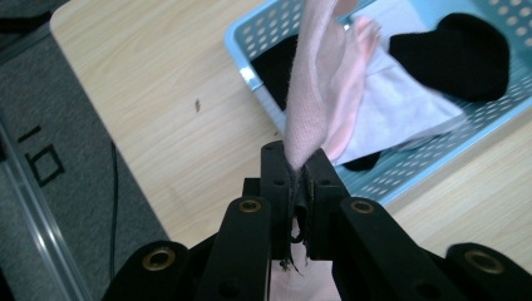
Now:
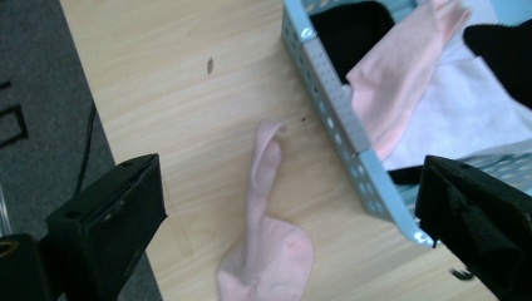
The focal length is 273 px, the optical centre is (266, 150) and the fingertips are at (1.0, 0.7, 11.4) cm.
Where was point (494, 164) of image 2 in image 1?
[426, 144]
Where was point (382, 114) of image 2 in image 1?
[328, 123]
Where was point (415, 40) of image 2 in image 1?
[344, 62]
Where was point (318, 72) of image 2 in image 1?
[263, 104]
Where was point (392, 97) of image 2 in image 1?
[333, 108]
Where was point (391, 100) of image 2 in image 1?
[333, 111]
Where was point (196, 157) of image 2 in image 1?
[200, 178]
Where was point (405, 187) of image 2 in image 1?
[363, 172]
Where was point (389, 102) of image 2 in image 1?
[332, 112]
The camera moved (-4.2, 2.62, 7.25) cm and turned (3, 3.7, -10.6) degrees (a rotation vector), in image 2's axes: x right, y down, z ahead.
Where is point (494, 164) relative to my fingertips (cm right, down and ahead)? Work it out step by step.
Match in image 1: (426, 144)
Lens distortion: small
With the camera's turn undone = (426, 144) rotated by (-3, -3.7, 10.6) degrees = (401, 185)
Parallax in x = 401 - 494 = -93 px
Pixels from centre = 401 - 266 = 135 px
Depth = (focal length * move right - pixels from centre * move ahead) / parallax = (273 * (-4.2) - 135 * 7.25) / (-93) = (-1146.6 - 978.75) / (-93) = -2125.35 / (-93) = 22.9 cm
Right of the camera ~ 19.4 cm
Down from the camera ~ 1.2 cm
Offset = (right, down, depth) - fingertips = (19.4, 1.2, 22.9) - (1.0, 0.7, 11.4) = (18.4, 0.5, 11.5) cm
If I closed now, would that point be between the fingertips? no
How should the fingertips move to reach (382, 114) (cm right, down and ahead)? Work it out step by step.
Match in image 1: (328, 123)
Lens distortion: small
With the camera's turn undone = (328, 123) rotated by (-3, -3.7, 10.6) degrees = (312, 148)
Parallax in x = 312 - 382 = -70 px
Pixels from centre = 312 - 266 = 46 px
Depth = (focal length * move right - pixels from centre * move ahead) / parallax = (273 * (-4.2) - 46 * 7.25) / (-70) = (-1146.6 - 333.5) / (-70) = -1480.1 / (-70) = 21.1 cm
Right of the camera = (x - centre x) * depth / focal length = (382 - 266) * 21.1 / 273 = 9.0 cm
Down from the camera = (y - centre y) * depth / focal length = (114 - 150) * 21.1 / 273 = -2.8 cm
Offset = (right, down, depth) - fingertips = (9.0, -2.8, 21.1) - (1.0, 0.7, 11.4) = (8.0, -3.5, 9.7) cm
If I closed now, would that point be between the fingertips? no
